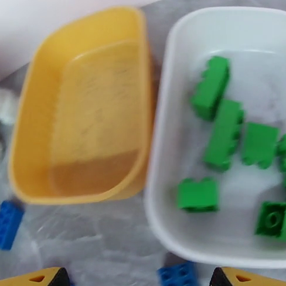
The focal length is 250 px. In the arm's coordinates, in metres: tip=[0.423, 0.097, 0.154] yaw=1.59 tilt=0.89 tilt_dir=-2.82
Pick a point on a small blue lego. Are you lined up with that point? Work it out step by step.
Small blue lego: pixel (178, 280)
Going straight down, the gripper lands at: (190, 260)
Gap right in the picture ≈ -0.011 m
Gap up in the picture ≈ -0.018 m
Picture right, in the arm's axes = (cos(yaw), sin(yaw)) = (cos(1.59), sin(1.59)) = (-0.019, 1.000)
Picture up, in the arm's axes = (-sin(yaw), cos(yaw)) = (-1.000, -0.019)
Move = gap right · picture right + gap up · picture up = -0.011 · (-0.019, 1.000) + (-0.018) · (-1.000, -0.019) = (0.018, -0.011) m
Goal = tip + move = (0.423, 0.097) + (0.018, -0.011) = (0.441, 0.086) m
Distance to move = √(0.018² + (-0.011)²) = 0.021 m
Lined up (within 0.02 m)? 0.021 ≥ 0.02, so no
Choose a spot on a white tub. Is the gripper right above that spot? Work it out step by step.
White tub: pixel (158, 155)
Going straight down, the gripper lands at: (190, 260)
Gap right in the picture ≈ -0.014 m
Gap up in the picture ≈ 0.083 m
Picture right, in the arm's axes = (cos(yaw), sin(yaw)) = (cos(1.59), sin(1.59)) = (-0.019, 1.000)
Picture up, in the arm's axes = (-sin(yaw), cos(yaw)) = (-1.000, -0.019)
Move = gap right · picture right + gap up · picture up = -0.014 · (-0.019, 1.000) + 0.083 · (-1.000, -0.019) = (-0.083, -0.016) m
Goal = tip + move = (0.423, 0.097) + (-0.083, -0.016) = (0.340, 0.081) m
Distance to move = √((-0.083)² + (-0.016)²) = 0.085 m
Lined up (within 0.02 m)? 0.085 ≥ 0.02, so no
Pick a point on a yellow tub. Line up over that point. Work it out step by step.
Yellow tub: pixel (79, 108)
Going straight down, the gripper lands at: (190, 260)
Gap right in the picture ≈ -0.133 m
Gap up in the picture ≈ 0.188 m
Picture right, in the arm's axes = (cos(yaw), sin(yaw)) = (cos(1.59), sin(1.59)) = (-0.019, 1.000)
Picture up, in the arm's axes = (-sin(yaw), cos(yaw)) = (-1.000, -0.019)
Move = gap right · picture right + gap up · picture up = -0.133 · (-0.019, 1.000) + 0.188 · (-1.000, -0.019) = (-0.185, -0.137) m
Goal = tip + move = (0.423, 0.097) + (-0.185, -0.137) = (0.238, -0.040) m
Distance to move = √((-0.185)² + (-0.137)²) = 0.230 m
Lined up before the move (within 0.02 m)? 0.230 ≥ 0.02, so no
